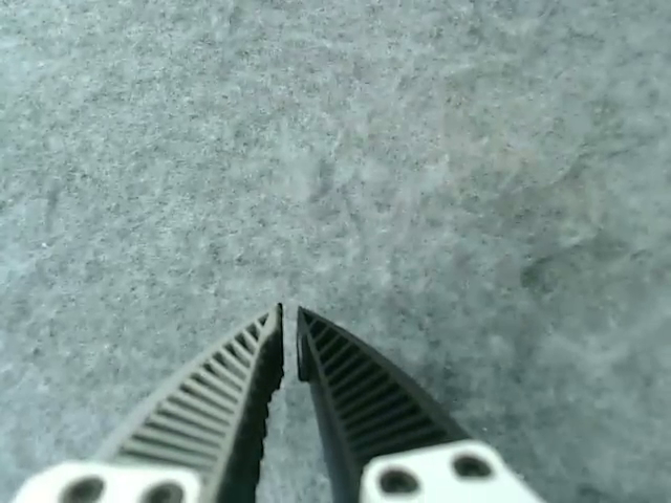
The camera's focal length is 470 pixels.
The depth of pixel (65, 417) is 6.8 inches.
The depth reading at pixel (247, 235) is 7.2 inches.
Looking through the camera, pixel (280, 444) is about 6.4 inches away.
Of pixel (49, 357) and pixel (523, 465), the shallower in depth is pixel (523, 465).
